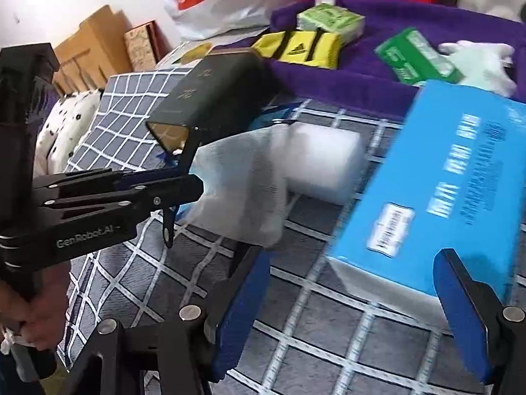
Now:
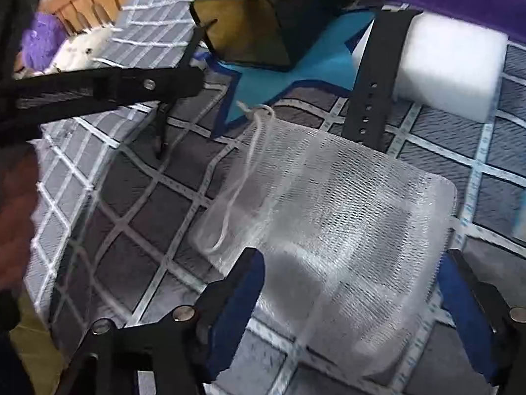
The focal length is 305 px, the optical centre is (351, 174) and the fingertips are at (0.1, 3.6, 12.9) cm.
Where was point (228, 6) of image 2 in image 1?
[169, 127]
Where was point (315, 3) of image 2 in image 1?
[229, 117]
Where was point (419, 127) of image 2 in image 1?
[294, 213]
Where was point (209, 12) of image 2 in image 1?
[159, 129]
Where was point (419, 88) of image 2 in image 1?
[293, 185]
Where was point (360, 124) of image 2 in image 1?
[253, 219]
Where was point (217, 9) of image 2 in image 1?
[164, 128]
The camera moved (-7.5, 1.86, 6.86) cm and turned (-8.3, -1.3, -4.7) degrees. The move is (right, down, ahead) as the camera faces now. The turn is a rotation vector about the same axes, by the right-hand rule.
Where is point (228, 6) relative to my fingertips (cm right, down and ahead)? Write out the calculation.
In image 1: (169, 127)
Lens distortion: too large to triangulate
Depth ≈ 16.2 cm
Right of the camera ≈ -7.9 cm
Down from the camera ≈ -10.8 cm
From the fingertips = (right, down, depth) - fingertips = (-7.9, -10.8, 16.2) - (0.1, 3.6, 12.9) = (-8.0, -14.4, 3.3) cm
Would the fingertips close on that exact spot? no
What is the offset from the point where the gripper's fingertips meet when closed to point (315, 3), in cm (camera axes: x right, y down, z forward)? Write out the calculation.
In image 1: (229, 117)
Lens distortion: too large to triangulate
Depth ≈ 19.0 cm
Right of the camera ≈ -2.5 cm
Down from the camera ≈ -12.1 cm
From the fingertips = (right, down, depth) - fingertips = (-2.5, -12.1, 19.0) - (0.1, 3.6, 12.9) = (-2.6, -15.7, 6.1) cm
Would the fingertips close on that exact spot? no
